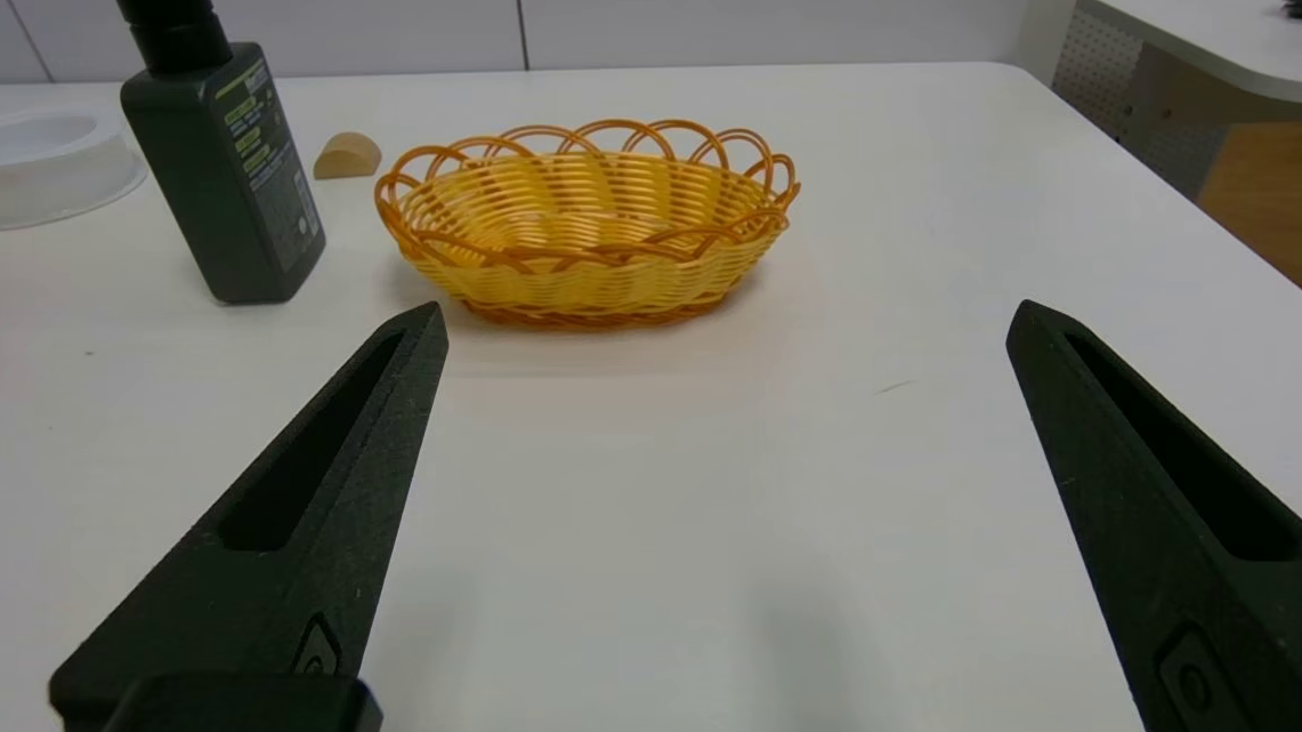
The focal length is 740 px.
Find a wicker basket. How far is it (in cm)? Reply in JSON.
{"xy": [587, 223], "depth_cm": 35.6}
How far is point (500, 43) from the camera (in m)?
0.607
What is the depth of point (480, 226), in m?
0.345
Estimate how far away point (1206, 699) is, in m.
0.071
